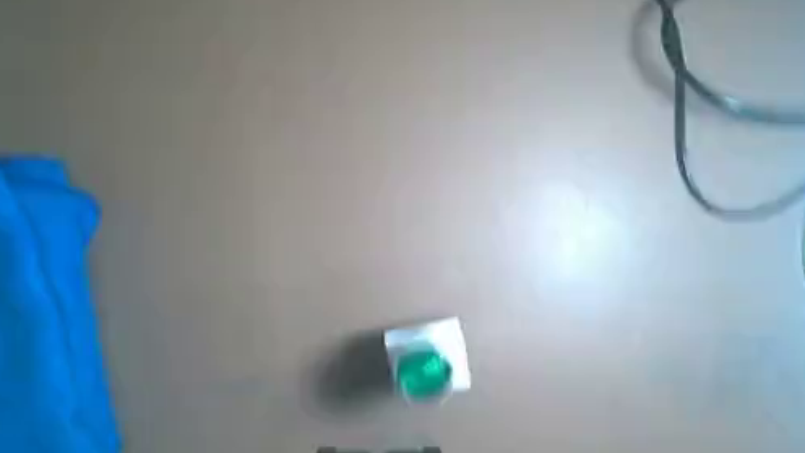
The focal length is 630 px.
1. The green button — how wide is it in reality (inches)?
Something like 0.9 inches.
